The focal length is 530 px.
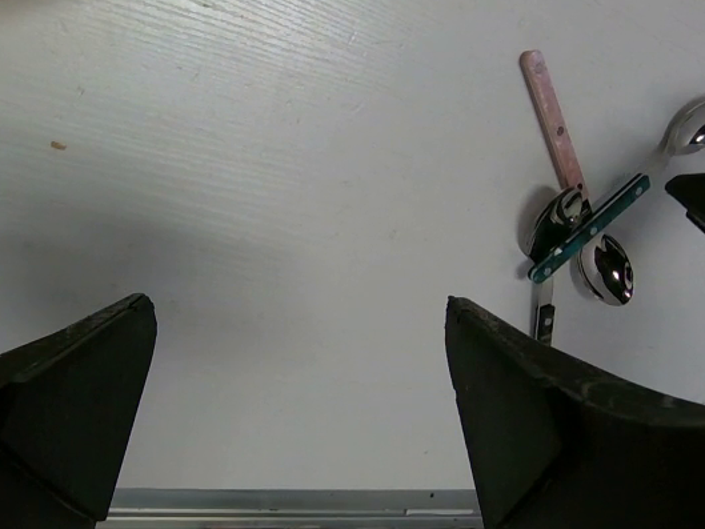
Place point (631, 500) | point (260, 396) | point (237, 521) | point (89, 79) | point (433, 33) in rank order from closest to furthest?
1. point (631, 500)
2. point (89, 79)
3. point (433, 33)
4. point (260, 396)
5. point (237, 521)

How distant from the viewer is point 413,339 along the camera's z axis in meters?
0.379

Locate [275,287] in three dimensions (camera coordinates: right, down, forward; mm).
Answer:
(-48, 14, 322)

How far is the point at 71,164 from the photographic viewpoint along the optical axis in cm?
25.3

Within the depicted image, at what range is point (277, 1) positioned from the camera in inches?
10.43

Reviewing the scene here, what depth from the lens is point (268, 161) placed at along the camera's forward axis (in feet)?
0.959

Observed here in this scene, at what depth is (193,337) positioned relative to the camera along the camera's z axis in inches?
12.30

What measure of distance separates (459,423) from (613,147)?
0.239 meters

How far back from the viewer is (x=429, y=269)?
36.3cm

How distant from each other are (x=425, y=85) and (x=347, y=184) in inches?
2.97

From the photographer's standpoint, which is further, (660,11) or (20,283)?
(660,11)

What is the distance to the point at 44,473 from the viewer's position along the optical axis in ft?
0.291

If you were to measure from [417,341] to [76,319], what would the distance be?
0.225 metres

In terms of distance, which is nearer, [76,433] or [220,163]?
[76,433]

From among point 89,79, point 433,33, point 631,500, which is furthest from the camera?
point 433,33

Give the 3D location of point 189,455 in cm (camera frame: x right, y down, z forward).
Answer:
(-10.7, 12.6, 34.1)

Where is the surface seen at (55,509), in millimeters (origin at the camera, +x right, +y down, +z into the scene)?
(-54, 45, 93)

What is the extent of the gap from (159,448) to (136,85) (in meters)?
0.222

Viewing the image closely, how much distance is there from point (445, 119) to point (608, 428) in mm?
283

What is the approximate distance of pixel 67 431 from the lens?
0.317 ft

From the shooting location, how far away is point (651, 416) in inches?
2.71

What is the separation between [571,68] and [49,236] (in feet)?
1.100
